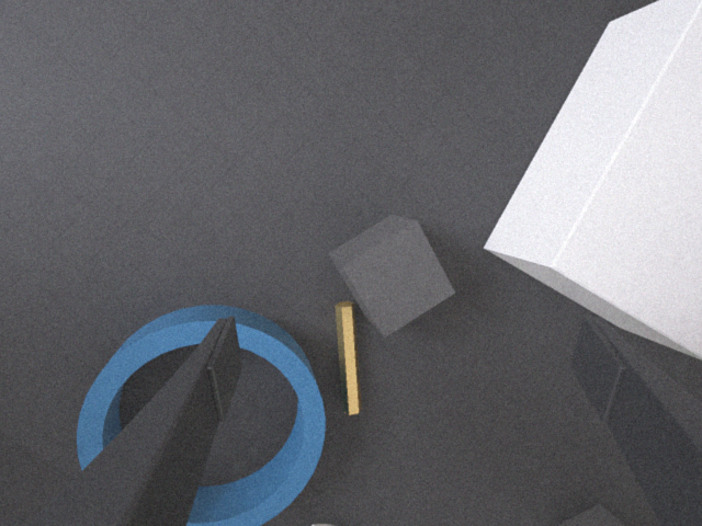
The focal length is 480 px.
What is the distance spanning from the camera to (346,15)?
19.4cm

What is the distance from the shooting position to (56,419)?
0.647 feet

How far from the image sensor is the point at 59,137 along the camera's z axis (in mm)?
180

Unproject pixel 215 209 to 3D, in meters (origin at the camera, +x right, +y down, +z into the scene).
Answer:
(-0.056, -0.022, 0.196)

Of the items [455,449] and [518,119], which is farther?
[455,449]

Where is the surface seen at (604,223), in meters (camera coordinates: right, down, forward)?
(0.093, -0.015, 0.175)

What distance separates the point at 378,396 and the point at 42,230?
15.8cm

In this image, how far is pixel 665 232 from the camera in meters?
0.18

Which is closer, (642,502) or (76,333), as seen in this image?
(76,333)

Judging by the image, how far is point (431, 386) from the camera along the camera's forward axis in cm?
23.1

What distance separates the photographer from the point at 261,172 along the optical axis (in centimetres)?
19.8

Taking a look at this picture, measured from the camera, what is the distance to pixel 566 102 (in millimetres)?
218

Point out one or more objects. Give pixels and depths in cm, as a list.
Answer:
- block (392,273): 18.2 cm
- box (623,182): 17.4 cm

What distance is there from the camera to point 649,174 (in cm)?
17.6

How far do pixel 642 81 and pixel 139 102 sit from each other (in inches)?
7.47

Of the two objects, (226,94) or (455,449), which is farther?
(455,449)

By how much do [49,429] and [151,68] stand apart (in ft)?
0.50

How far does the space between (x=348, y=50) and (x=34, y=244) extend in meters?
0.15
